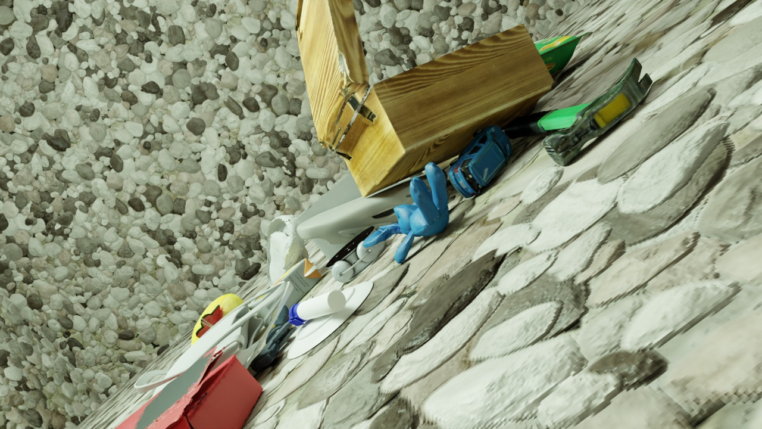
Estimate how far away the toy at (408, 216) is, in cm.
64.6
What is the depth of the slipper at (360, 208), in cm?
91.3
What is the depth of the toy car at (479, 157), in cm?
68.7
